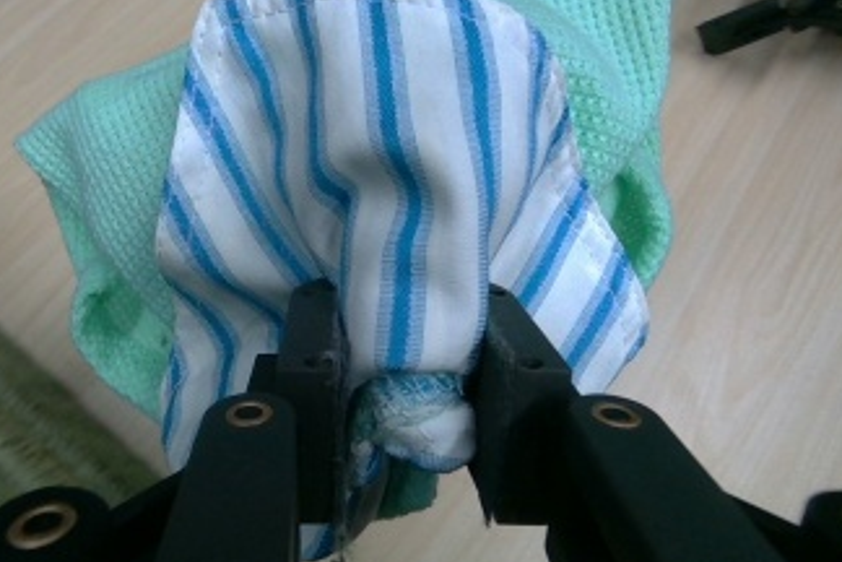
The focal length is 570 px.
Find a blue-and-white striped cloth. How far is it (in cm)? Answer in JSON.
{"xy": [378, 170], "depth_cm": 8.6}
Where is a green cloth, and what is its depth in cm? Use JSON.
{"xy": [97, 144], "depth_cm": 11.2}
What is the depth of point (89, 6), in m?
0.360
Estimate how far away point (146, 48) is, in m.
0.347
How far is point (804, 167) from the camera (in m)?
0.318
